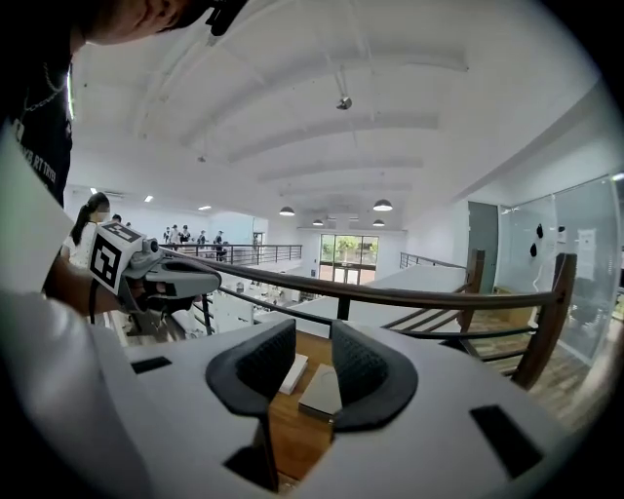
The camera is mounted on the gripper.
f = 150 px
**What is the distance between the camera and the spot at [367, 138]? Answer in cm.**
approx. 298.8 cm

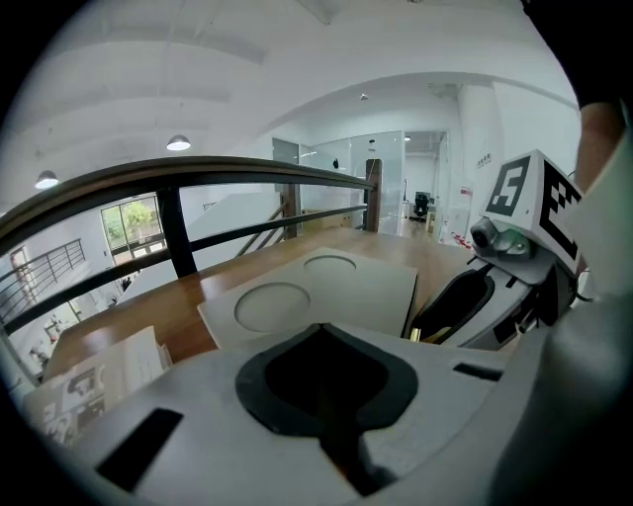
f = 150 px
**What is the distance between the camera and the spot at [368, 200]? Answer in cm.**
approx. 147.6 cm

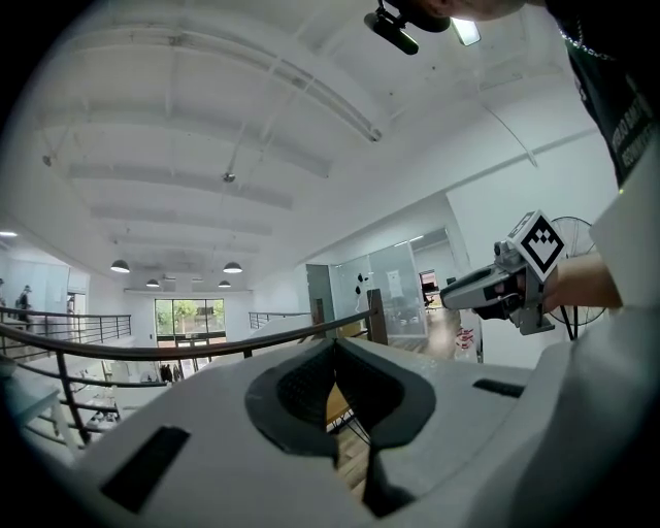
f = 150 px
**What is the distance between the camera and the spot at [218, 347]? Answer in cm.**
approx. 83.7 cm

